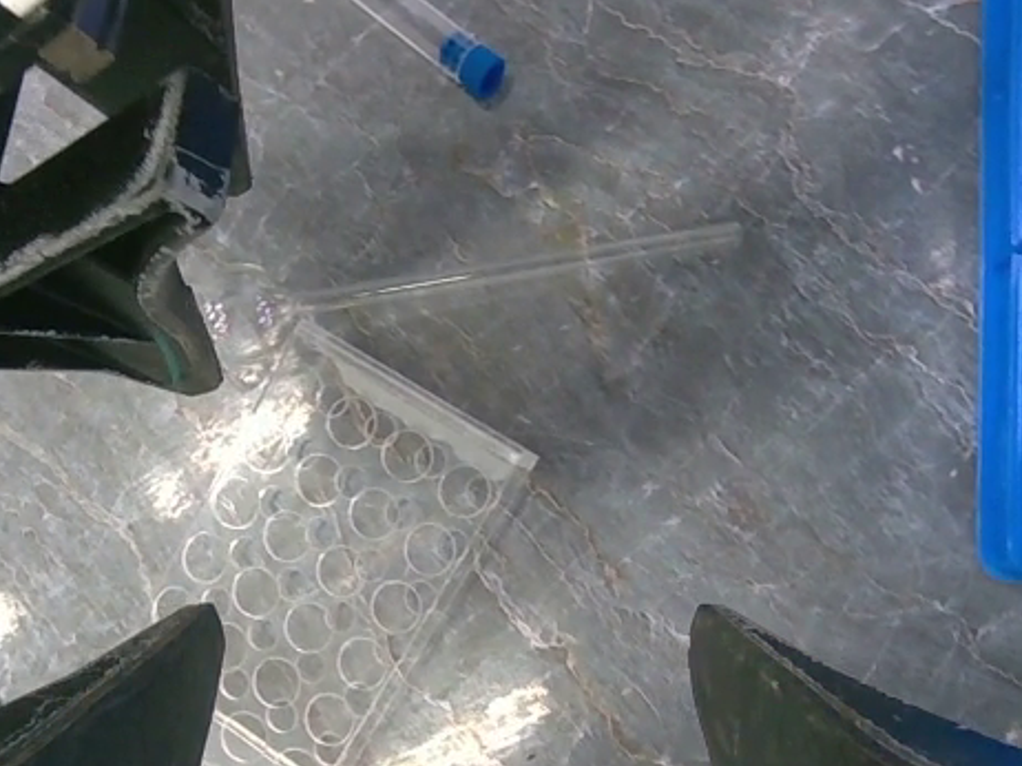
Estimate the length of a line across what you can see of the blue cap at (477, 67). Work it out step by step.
Real span: about 2.2 cm
Opposite edges: (448, 38), (498, 88)
Span in the image = sqrt((498 - 448)^2 + (88 - 38)^2) = 71 px
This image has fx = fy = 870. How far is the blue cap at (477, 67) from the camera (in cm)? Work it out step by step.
Distance from the camera = focal length * real span / span in the image = 870 * 2.2 / 71 = 27.0 cm
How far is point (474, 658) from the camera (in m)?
0.27
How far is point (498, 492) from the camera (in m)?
0.27
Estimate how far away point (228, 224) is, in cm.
28.8
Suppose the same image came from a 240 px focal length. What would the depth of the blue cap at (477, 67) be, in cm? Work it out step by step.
Distance from the camera = focal length * real span / span in the image = 240 * 2.2 / 71 = 7.4 cm
